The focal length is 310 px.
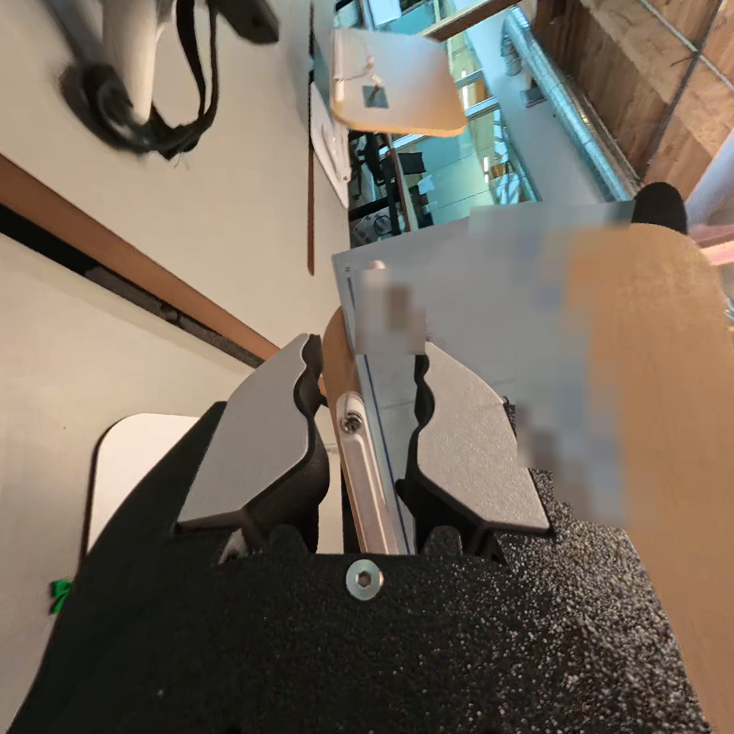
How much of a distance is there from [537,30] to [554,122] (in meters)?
1.164

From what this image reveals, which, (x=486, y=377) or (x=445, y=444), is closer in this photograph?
(x=445, y=444)

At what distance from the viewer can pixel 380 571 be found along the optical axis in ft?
0.166

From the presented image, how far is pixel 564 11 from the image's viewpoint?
4135 mm

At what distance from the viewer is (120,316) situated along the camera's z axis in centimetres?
22.6

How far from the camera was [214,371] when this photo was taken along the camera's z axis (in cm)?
29.8

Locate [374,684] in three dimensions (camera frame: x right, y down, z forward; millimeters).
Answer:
(1, 41, 39)

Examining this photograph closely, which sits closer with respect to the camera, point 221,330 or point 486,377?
point 486,377

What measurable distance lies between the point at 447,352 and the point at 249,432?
125mm

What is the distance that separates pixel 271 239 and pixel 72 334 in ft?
0.731

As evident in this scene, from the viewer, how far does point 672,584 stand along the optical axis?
178 millimetres

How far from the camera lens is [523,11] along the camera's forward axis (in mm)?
4443

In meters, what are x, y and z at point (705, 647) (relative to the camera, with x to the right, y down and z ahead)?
(0.195, 0.162, 0.178)

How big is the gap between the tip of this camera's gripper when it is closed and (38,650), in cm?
22.4

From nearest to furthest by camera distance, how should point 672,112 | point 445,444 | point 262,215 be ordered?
point 445,444 < point 262,215 < point 672,112

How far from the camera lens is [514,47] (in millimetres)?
4862

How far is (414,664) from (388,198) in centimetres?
274.8

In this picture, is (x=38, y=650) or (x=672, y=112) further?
(x=672, y=112)

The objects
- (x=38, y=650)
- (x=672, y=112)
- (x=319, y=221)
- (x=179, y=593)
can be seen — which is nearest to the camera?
(x=179, y=593)

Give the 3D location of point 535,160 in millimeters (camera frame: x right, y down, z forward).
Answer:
(2535, -3110, 4635)

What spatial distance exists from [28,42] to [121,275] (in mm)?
120

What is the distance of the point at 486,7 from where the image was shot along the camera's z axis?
408.1 centimetres

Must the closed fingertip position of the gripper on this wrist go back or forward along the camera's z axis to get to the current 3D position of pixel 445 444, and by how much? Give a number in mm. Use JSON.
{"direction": "back", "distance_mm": 65}

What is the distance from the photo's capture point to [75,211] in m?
0.171

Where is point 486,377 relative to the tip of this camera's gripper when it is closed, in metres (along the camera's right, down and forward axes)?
(0.067, 0.016, 0.030)

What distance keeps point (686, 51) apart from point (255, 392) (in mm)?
4857

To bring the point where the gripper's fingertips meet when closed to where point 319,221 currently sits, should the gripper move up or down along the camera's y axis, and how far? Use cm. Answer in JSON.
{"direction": "up", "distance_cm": 23.7}
